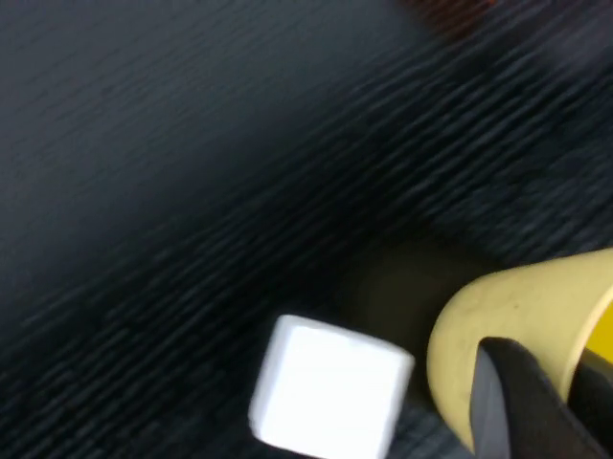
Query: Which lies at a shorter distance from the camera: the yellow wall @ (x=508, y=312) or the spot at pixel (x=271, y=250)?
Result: the yellow wall @ (x=508, y=312)
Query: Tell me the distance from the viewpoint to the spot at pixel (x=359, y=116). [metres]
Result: 0.201 m
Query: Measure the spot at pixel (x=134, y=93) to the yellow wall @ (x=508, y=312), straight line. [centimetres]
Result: 13.3 cm
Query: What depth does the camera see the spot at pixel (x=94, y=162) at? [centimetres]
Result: 18.7 cm
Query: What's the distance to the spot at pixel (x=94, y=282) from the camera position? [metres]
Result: 0.184 m
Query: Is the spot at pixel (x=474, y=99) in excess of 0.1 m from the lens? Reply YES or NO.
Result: YES
